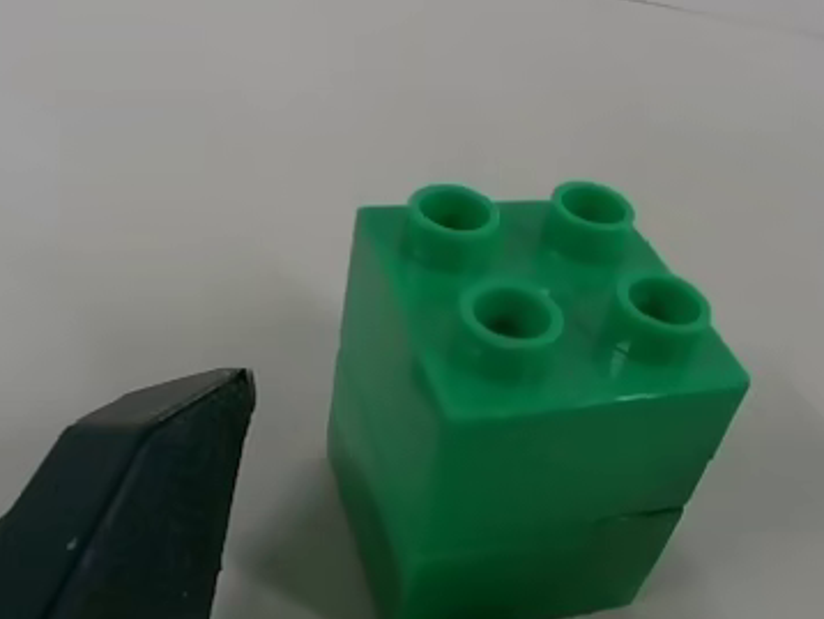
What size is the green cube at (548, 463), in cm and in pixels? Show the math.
Physical size ~ 5.0 cm
Edges: (490, 199), (582, 613)
Size in the image = sqrt((582 - 490)**2 + (613 - 199)**2) = 424 px
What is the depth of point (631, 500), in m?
0.10
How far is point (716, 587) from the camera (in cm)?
11.4
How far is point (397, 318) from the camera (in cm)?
8.9
